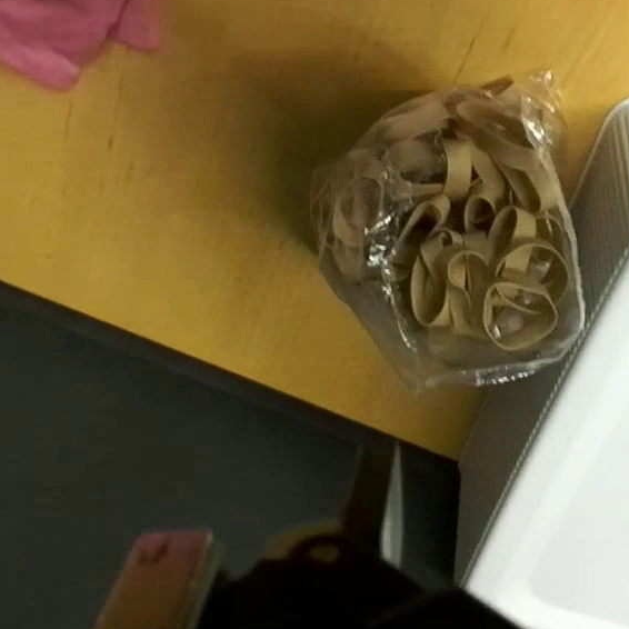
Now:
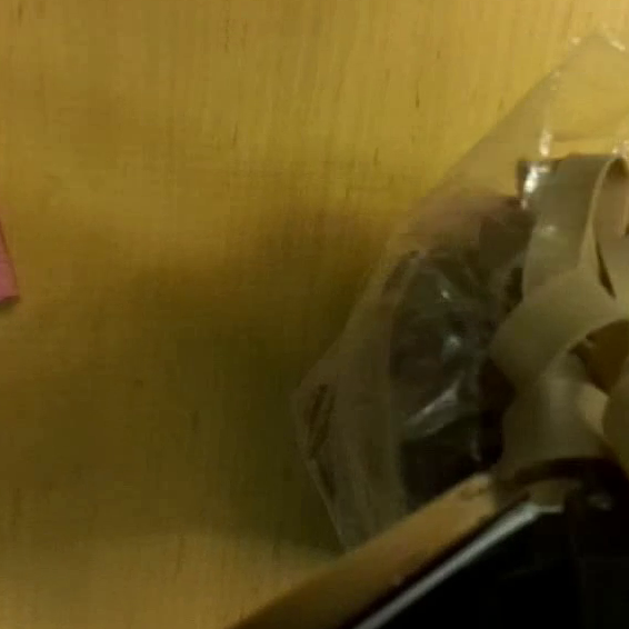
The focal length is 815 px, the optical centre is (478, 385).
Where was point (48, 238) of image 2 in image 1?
[186, 16]
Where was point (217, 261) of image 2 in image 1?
[287, 63]
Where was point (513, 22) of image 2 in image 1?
out of view
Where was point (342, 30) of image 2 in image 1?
out of view
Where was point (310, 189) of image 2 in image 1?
[354, 37]
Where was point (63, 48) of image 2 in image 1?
out of view
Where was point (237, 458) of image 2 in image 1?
[271, 185]
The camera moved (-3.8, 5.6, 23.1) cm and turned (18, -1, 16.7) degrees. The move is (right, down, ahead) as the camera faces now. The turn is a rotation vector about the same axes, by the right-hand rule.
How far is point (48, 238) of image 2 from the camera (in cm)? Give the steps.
In image 1: (186, 16)
Lens distortion: small
Without the rotation = (186, 16) rotated by (-18, 1, -16.7) degrees = (170, 379)
Shift in y = 379 − 238 = 141 px
Pixels from centre = 379 − 385 = -6 px
Depth = (focal length × move down − pixels from centre × move ahead) ÷ shift = (815 × 5.6 − (-6) × 23.1) ÷ 141 = (4564 − (-138.6)) ÷ 141 = 4702.6 ÷ 141 = 33.4 cm
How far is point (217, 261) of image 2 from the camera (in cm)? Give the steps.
In image 1: (287, 63)
Lens distortion: small
Without the rotation = (287, 63) rotated by (-18, 1, -16.7) degrees = (269, 392)
Shift in y = 392 − 261 = 131 px
Pixels from centre = 392 − 385 = 7 px
Depth = (focal length × move down − pixels from centre × move ahead) ÷ shift = (815 × 5.6 − 7 × 23.1) ÷ 131 = (4564 − 161.7) ÷ 131 = 4402.3 ÷ 131 = 33.6 cm
